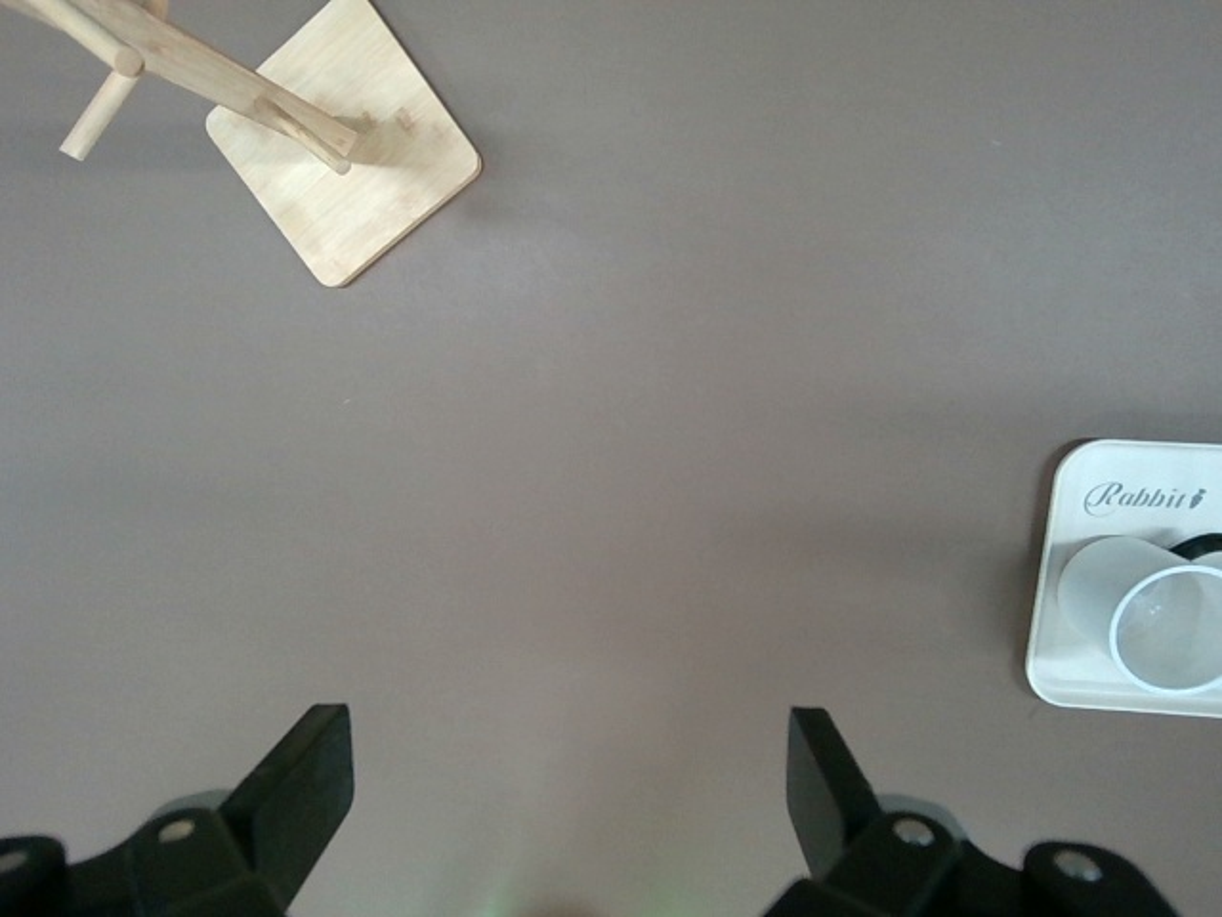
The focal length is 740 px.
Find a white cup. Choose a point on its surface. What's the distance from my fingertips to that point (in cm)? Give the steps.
Where the fingertips would meet: at (570, 746), depth ~ 16.4 cm
White cup: at (1177, 635), depth ~ 56.3 cm
Forward = object depth - fingertip depth = 56.3 - 16.4 = 39.9 cm
Right of the fingertips ~ 44.0 cm
Down from the fingertips ~ 6.7 cm
Straight-line distance = sqrt(forward**2 + right**2 + down**2) = sqrt(39.9**2 + 44.0**2 + 6.7**2) = 59.8 cm
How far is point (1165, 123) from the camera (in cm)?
52.1
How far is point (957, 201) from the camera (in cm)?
54.2
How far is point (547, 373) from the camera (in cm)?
59.2
